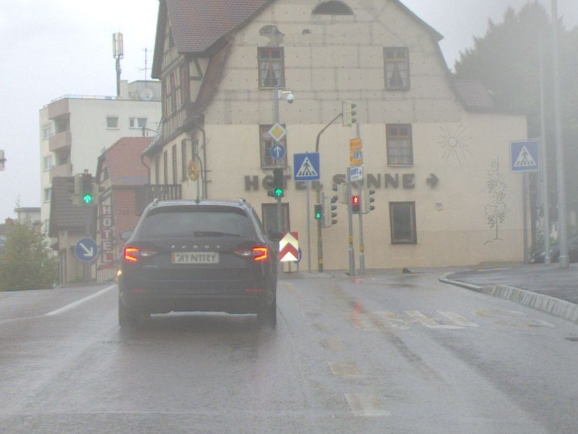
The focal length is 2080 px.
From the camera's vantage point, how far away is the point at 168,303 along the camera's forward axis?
22277 mm

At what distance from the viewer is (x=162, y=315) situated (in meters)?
22.3

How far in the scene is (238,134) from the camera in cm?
7986

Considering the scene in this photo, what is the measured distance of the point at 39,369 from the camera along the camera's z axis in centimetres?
1714

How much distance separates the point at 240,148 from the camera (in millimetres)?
79851

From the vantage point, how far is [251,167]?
7984 cm
